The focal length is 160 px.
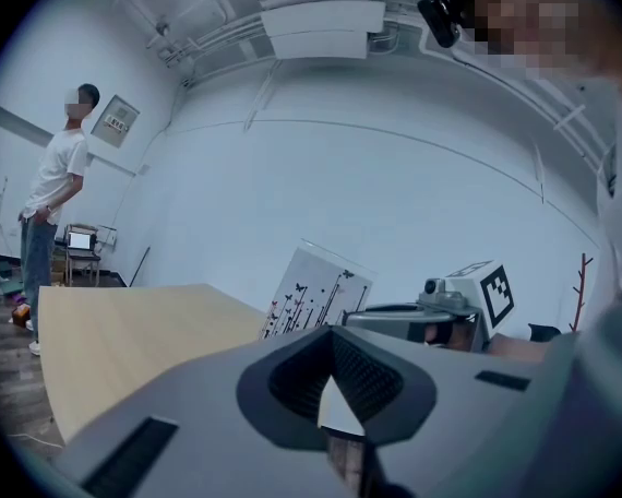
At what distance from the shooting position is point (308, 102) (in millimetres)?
1151

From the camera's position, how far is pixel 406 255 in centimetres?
87.0

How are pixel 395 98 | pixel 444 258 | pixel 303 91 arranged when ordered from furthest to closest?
pixel 303 91, pixel 395 98, pixel 444 258

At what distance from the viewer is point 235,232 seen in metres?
1.127

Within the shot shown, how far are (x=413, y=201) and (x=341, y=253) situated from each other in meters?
0.563

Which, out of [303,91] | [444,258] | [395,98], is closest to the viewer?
[444,258]

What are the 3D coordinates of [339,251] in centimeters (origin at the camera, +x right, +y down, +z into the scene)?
(17.0, 1.7, 95.8)

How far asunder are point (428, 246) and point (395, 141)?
76.7 centimetres

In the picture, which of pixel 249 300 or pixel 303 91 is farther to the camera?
pixel 303 91

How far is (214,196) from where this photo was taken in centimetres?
121.2

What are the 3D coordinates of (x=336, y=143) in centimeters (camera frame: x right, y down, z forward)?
(17.1, -74.8, 103.1)

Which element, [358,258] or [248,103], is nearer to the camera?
[358,258]

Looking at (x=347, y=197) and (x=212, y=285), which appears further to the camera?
(x=212, y=285)

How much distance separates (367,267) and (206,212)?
1.270 meters

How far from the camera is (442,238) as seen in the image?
82.6 centimetres

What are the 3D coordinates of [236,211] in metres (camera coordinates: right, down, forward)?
(-0.549, -0.271, 1.144)

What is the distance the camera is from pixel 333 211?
3.244ft

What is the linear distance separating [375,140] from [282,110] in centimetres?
86.7

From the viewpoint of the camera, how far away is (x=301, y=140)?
109.3cm

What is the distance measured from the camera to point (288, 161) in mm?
1094

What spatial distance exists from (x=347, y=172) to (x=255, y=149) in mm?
768

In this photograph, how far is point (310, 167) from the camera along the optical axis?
3.451 ft

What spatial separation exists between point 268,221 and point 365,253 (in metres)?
0.649
